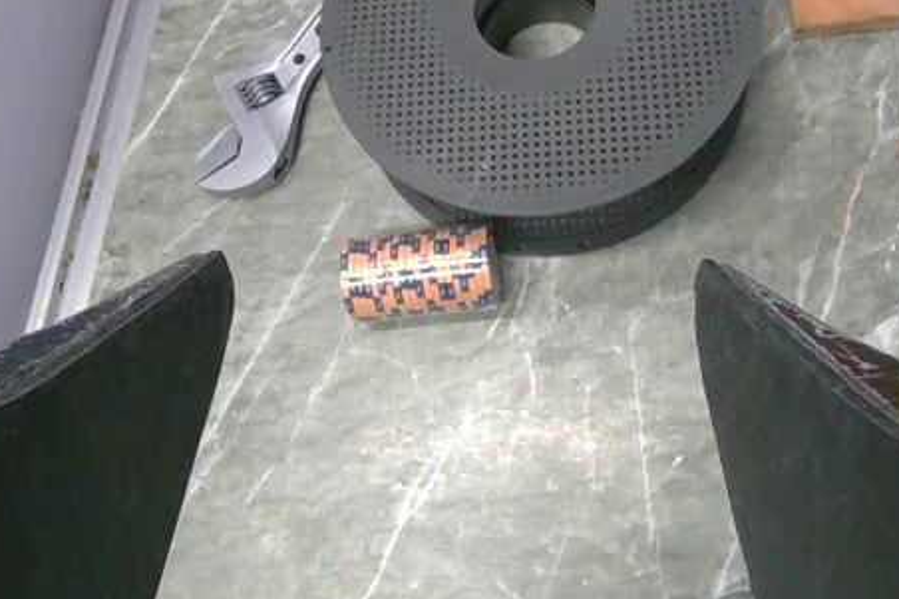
the wrench L-R distance from jaws: Left 0.11 meters.
end effector lateral offset to the spool: Right 0.03 meters.
remaining end effector advance to the spool: 0.26 meters.
